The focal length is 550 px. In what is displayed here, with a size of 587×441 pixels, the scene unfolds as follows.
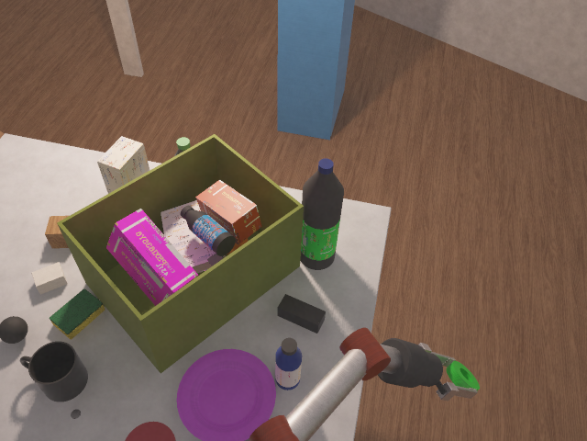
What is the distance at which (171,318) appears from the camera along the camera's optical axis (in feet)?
3.40

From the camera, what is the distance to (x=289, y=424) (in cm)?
70.2

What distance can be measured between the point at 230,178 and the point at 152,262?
37.7 cm

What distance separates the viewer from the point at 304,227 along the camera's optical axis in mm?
1217

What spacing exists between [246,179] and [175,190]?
0.17 metres

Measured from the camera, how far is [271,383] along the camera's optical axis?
1.11m

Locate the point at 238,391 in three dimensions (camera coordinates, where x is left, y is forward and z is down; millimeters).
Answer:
(111, 1110, 346)

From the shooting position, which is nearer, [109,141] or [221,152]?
[221,152]

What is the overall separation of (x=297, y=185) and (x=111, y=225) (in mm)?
1499

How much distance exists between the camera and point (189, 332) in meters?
1.12

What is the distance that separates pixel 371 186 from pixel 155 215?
153.1 centimetres

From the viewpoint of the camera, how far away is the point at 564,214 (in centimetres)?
255.9

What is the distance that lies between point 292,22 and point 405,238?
1068mm

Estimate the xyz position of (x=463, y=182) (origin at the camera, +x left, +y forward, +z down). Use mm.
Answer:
(-830, 2674, -186)

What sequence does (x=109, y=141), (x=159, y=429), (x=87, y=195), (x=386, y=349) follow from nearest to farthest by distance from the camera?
(x=386, y=349) → (x=159, y=429) → (x=87, y=195) → (x=109, y=141)

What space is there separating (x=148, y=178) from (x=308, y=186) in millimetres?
356

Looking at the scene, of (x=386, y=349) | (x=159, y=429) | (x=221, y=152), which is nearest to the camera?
(x=386, y=349)

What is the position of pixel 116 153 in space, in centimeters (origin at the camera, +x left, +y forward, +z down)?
(42.5, 131.9, -16.0)

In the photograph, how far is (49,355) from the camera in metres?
1.10

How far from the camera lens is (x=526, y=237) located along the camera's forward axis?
246.5 cm

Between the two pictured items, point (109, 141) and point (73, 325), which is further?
point (109, 141)

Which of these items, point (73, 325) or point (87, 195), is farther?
point (87, 195)

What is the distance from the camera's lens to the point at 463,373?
3.463 feet
